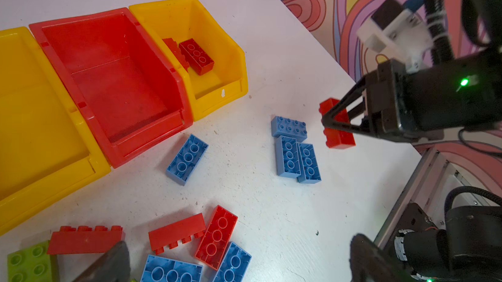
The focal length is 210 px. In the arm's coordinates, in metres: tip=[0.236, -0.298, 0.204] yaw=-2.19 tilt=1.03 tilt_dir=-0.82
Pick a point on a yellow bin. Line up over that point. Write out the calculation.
Yellow bin: pixel (219, 93)
Spot straight below the gripper: (179, 262)
Gap right in the image ≈ 0.036 m
Gap up in the image ≈ 0.221 m
Image right, in the arm's axes = (cos(yaw), sin(yaw)) = (cos(-2.19), sin(-2.19)) = (-0.580, -0.814)
Image up, in the arm's axes = (-sin(yaw), cos(yaw)) = (0.814, -0.580)
Move = gap right × image right + gap up × image up = 0.036 × (-0.580, -0.814) + 0.221 × (0.814, -0.580) = (0.159, -0.157) m
Target = tip + move = (0.236, -0.298) + (0.159, -0.157) = (0.395, -0.455) m
Distance to move = √(0.159² + (-0.157)²) = 0.223 m
Lined up already (within 0.02 m)? 0.223 ≥ 0.02, so no
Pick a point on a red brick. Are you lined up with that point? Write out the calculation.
Red brick: pixel (342, 140)
Spot straight below the gripper: (179, 262)
Gap right in the image ≈ 0.181 m
Gap up in the image ≈ 0.125 m
Image right, in the arm's axes = (cos(yaw), sin(yaw)) = (cos(-2.19), sin(-2.19)) = (-0.580, -0.814)
Image up, in the arm's axes = (-sin(yaw), cos(yaw)) = (0.814, -0.580)
Move = gap right × image right + gap up × image up = 0.181 × (-0.580, -0.814) + 0.125 × (0.814, -0.580) = (-0.003, -0.220) m
Target = tip + move = (0.236, -0.298) + (-0.003, -0.220) = (0.233, -0.518) m
Distance to move = √((-0.003)² + (-0.220)²) = 0.220 m
Lined up (within 0.02 m)? 0.220 ≥ 0.02, so no
